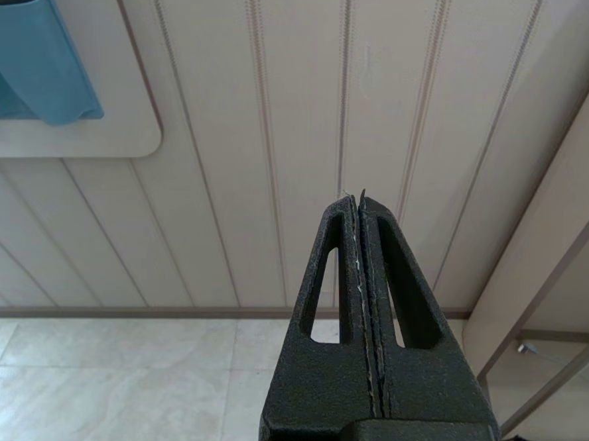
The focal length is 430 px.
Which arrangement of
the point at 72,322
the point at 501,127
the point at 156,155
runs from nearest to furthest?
the point at 501,127, the point at 156,155, the point at 72,322

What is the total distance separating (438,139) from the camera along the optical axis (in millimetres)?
666

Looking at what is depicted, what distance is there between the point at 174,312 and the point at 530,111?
89.6 cm

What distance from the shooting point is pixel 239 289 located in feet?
3.319

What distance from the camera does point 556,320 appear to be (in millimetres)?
999

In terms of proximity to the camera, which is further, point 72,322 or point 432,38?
point 72,322

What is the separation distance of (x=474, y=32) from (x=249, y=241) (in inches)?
21.36

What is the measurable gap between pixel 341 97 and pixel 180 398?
75.0 cm

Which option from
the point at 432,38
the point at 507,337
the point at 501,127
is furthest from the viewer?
the point at 507,337

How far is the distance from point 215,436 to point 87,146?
2.101 ft

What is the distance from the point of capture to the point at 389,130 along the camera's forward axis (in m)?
0.659

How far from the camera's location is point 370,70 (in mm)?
584

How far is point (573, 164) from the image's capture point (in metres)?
0.602

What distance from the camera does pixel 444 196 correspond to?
76.2cm

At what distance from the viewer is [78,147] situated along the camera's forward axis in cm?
68.3

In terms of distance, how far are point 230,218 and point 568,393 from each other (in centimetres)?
86.3

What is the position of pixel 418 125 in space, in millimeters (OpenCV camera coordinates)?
(188, -145, 649)

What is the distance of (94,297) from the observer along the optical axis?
1.052m

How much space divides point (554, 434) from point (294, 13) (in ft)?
3.229

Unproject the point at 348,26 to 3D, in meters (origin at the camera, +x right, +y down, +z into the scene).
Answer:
(0.068, -0.244, 0.540)

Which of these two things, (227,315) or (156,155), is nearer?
(156,155)

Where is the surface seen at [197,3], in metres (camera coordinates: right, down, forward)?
(-0.116, -0.261, 0.527)
